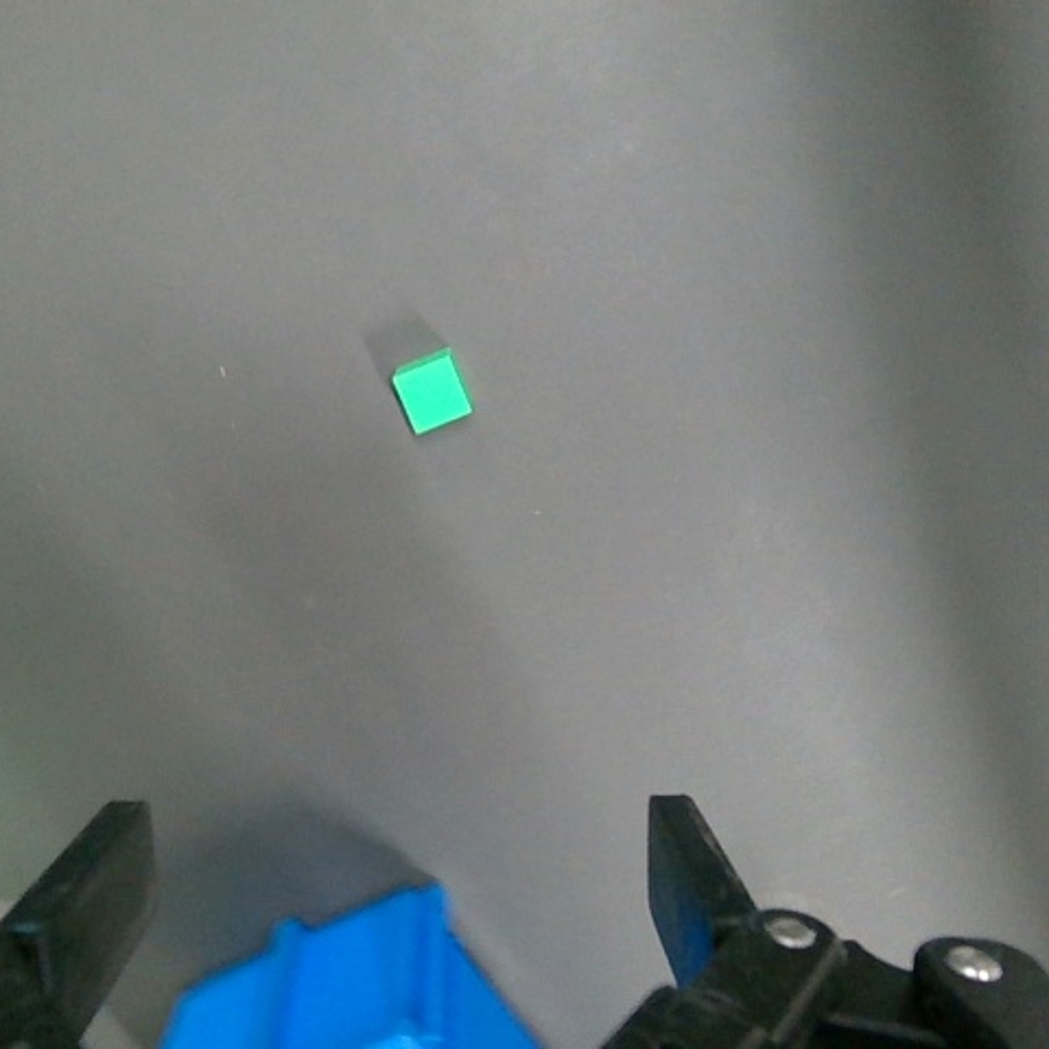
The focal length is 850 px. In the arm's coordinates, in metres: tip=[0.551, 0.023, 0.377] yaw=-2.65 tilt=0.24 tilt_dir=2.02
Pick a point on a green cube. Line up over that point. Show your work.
Green cube: pixel (429, 383)
Going straight down, the gripper lands at: (445, 435)
Gap right in the image ≈ -0.009 m
Gap up in the image ≈ 0.034 m
Image right, in the arm's axes = (cos(yaw), sin(yaw)) = (cos(-2.65), sin(-2.65)) = (-0.882, -0.472)
Image up, in the arm's axes = (-sin(yaw), cos(yaw)) = (0.472, -0.882)
Move = gap right × image right + gap up × image up = -0.009 × (-0.882, -0.472) + 0.034 × (0.472, -0.882) = (0.024, -0.026) m
Target = tip + move = (0.551, 0.023) + (0.024, -0.026) = (0.575, -0.003) m
Distance to move = √(0.024² + (-0.026)²) = 0.035 m
Already lined up (within 0.02 m)? 0.035 ≥ 0.02, so no
